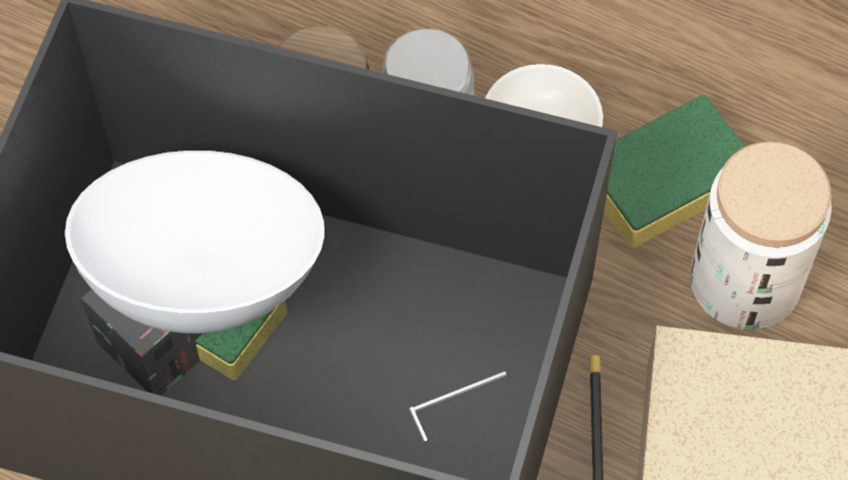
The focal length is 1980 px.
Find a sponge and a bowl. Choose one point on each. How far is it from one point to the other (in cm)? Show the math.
Sponge: pixel (667, 170), depth ≈ 147.3 cm
Bowl: pixel (194, 239), depth ≈ 139.2 cm
Difference across the image ≈ 34.6 cm
Depth difference = 147.3 − 139.2 = 8.1 cm
Straight-line distance = √(difference across the image² + depth difference²) = √(34.6² + 8.1²) = 35.5 cm
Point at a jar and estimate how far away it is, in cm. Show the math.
Position in the image: (760, 235)
Edge pixels: (705, 214), (815, 256)
Span in the image = √((815 − 705)² + (256 − 214)²) = 118 px
Real span ≈ 8.1 cm
Distance from the camera = focal length × real span ÷ span in the image = 1980 × 8.1 ÷ 118 = 135.9 cm
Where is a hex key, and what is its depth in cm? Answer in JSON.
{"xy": [445, 397], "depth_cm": 142.2}
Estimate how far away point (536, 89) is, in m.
1.536
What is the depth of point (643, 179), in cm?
146.9
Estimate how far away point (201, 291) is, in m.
1.352
